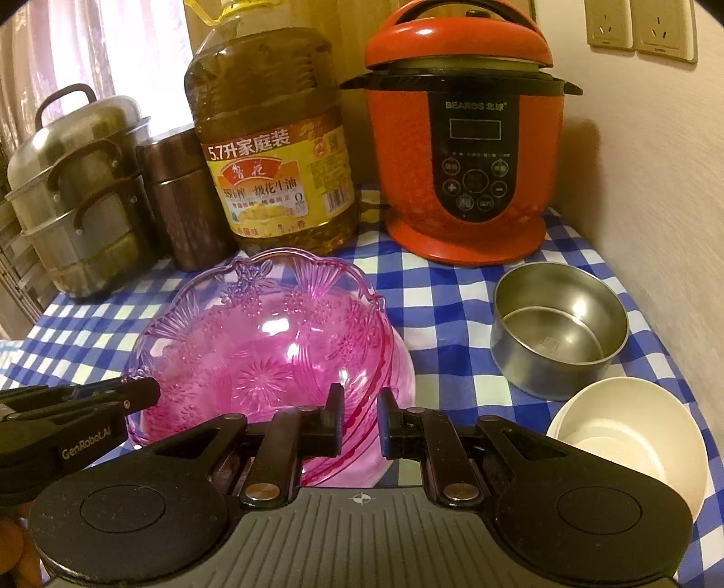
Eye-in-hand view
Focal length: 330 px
**Question:** The cream bowl near (634, 434): less than 7 cm from camera?
A. No B. Yes
**Answer:** A

**Question:** The point at (121, 259): less than 90 cm from camera?
A. Yes B. No
**Answer:** A

**Question:** The red rice cooker near (466, 149): less than 53 cm from camera?
A. No B. Yes
**Answer:** B

**Question:** The steel bowl near (559, 326): less than 60 cm from camera?
A. Yes B. No
**Answer:** A

**Question:** The big oil bottle near (271, 149): less than 70 cm from camera?
A. Yes B. No
**Answer:** A

